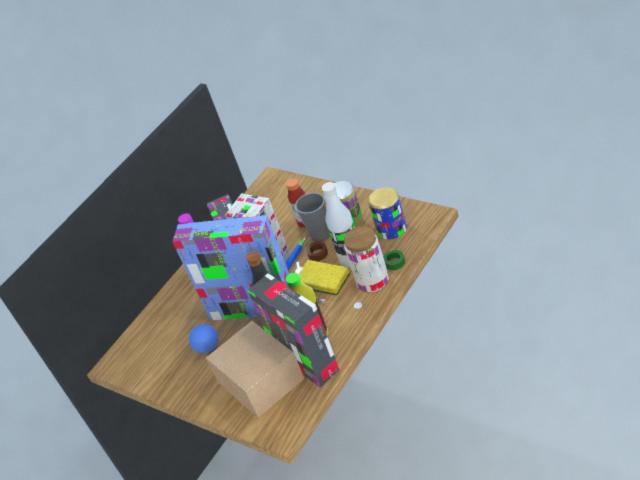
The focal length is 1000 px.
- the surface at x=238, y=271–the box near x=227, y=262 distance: 0.1 ft.
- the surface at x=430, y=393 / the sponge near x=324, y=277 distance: 2.8 ft.
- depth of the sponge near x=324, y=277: 7.7 ft.
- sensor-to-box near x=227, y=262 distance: 7.3 ft.
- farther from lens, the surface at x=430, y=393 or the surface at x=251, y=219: The surface at x=430, y=393.
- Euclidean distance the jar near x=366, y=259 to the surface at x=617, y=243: 4.4 ft.
